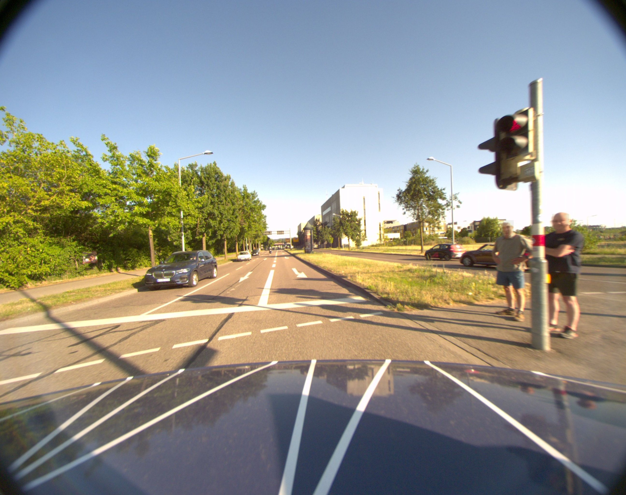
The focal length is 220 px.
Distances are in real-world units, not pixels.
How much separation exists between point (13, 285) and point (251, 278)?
10.7 metres

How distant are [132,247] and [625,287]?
2920 cm

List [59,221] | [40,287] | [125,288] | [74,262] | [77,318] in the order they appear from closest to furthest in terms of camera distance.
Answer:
[77,318]
[125,288]
[40,287]
[59,221]
[74,262]

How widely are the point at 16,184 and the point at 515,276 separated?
672 inches

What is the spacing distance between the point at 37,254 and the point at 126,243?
696 cm

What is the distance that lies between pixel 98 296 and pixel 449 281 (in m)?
13.6

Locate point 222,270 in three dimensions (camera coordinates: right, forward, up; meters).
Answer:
(-8.20, 19.59, -1.80)

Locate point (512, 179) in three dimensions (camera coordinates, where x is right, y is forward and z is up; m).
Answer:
(2.69, 2.99, 0.95)

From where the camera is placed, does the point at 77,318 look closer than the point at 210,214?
Yes

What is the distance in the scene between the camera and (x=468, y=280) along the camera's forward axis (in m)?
7.17

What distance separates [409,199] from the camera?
2603 cm

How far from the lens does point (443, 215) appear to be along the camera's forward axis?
25703 mm

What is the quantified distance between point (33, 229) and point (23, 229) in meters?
0.90

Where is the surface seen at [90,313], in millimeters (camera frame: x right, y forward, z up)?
(-7175, 7059, -2039)

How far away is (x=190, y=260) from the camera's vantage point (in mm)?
13093

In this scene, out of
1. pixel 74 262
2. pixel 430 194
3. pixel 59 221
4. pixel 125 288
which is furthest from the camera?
pixel 430 194

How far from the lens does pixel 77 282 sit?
1349 cm

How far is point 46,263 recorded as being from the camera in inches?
463

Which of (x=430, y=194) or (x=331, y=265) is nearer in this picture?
(x=331, y=265)

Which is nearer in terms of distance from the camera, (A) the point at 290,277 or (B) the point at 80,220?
(A) the point at 290,277

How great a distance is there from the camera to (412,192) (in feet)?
85.9

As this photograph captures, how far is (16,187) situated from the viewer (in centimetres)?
909

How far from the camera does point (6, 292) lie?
34.1 feet
